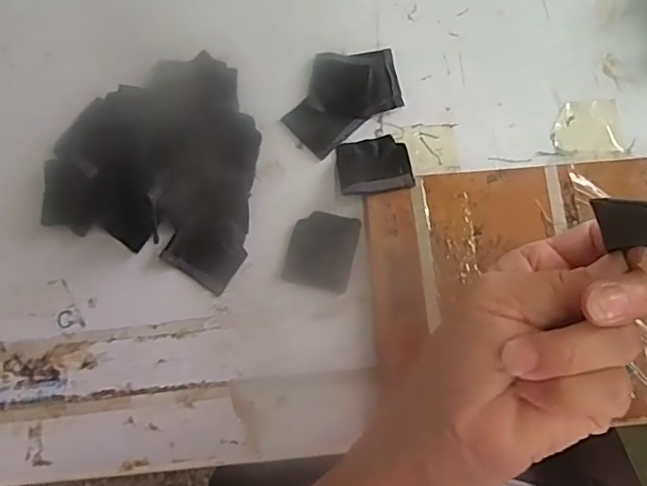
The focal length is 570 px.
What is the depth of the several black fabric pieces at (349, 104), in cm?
44.7
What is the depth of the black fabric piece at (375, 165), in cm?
42.9
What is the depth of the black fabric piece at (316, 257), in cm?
41.5
